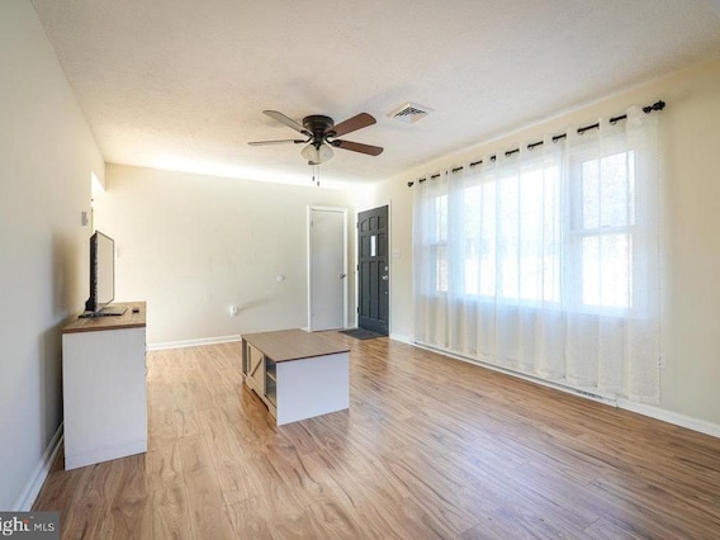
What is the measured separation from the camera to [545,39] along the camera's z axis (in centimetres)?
206

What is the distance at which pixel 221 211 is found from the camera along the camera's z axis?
542cm

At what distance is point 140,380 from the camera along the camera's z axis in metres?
2.26

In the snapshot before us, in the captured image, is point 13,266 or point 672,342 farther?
point 672,342

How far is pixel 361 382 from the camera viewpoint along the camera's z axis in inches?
137

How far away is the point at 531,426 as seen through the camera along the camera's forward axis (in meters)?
2.47

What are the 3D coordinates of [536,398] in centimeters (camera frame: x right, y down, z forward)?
(154, 111, 298)

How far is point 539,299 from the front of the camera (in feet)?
10.6

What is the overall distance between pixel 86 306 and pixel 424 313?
354cm

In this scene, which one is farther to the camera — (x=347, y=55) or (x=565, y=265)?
(x=565, y=265)

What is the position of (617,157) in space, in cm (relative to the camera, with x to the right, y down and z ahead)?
(201, -87, 265)

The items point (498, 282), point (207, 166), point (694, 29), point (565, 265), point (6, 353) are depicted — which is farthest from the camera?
point (207, 166)

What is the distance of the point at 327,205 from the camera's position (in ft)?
20.4

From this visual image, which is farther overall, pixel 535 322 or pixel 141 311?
pixel 535 322

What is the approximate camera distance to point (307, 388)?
8.87ft

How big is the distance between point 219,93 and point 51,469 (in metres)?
2.68

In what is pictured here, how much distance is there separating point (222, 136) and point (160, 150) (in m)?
1.02

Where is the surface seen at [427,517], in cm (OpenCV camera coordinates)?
(31, 113, 160)

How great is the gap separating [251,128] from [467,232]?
2.53 metres

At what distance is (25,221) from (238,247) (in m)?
3.74

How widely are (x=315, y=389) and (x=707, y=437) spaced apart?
2697 mm

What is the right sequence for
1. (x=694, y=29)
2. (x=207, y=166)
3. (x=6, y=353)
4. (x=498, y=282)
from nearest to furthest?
1. (x=6, y=353)
2. (x=694, y=29)
3. (x=498, y=282)
4. (x=207, y=166)

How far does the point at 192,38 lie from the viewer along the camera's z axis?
7.06 ft
